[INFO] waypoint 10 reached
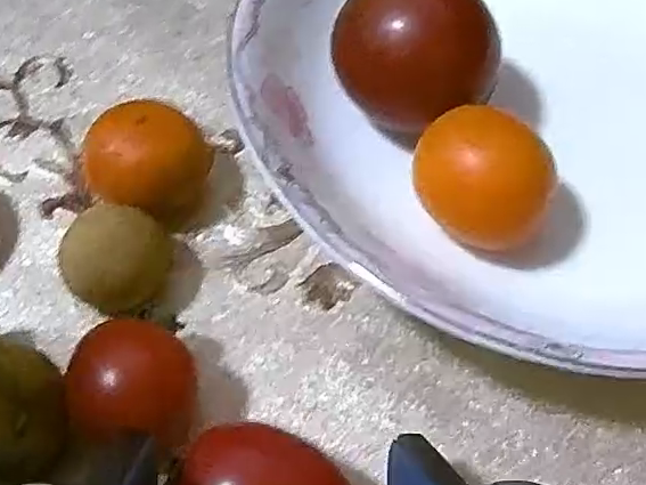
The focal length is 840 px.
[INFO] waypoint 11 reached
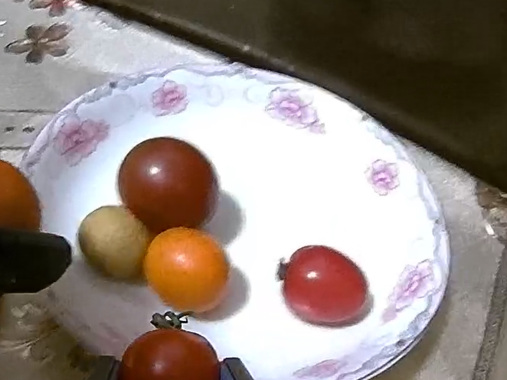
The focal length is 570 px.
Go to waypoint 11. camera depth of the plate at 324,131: 27.5 cm
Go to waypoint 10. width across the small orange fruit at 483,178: 3.4 cm
